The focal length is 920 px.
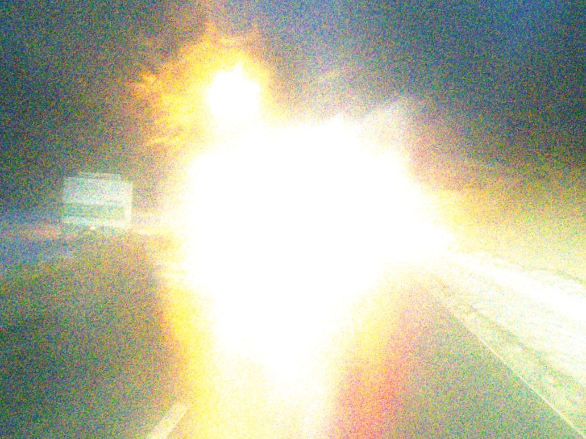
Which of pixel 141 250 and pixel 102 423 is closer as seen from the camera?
pixel 102 423

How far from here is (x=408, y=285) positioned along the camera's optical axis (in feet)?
62.0

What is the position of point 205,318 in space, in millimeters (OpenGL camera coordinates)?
(-1233, -1343, -13174)

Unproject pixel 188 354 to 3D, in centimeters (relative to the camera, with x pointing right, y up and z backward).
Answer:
(-110, -136, -981)

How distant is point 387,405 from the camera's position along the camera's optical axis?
291 inches

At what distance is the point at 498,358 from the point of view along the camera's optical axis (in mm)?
9689

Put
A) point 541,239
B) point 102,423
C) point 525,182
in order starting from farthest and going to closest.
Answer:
point 525,182 > point 541,239 > point 102,423

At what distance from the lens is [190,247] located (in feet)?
103

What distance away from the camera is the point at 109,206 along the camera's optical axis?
104 feet

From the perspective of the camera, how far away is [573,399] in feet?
23.5

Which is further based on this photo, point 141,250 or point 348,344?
point 141,250

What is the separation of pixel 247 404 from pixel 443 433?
1.75m

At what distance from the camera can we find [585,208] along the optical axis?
1639 cm

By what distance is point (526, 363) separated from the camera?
29.7 ft

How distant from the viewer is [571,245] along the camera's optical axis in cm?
1731

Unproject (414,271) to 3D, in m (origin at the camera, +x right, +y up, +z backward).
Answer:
(3.12, -1.27, -23.53)

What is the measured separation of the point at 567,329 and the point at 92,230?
2295cm

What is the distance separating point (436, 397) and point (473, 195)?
24472 mm

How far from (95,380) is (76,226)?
2409 cm

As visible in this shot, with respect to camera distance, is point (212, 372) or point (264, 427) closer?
point (264, 427)

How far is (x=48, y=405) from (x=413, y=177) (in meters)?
63.0

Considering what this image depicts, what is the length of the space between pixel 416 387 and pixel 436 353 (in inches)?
78.7

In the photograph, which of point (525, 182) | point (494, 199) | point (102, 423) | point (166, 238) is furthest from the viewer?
point (166, 238)
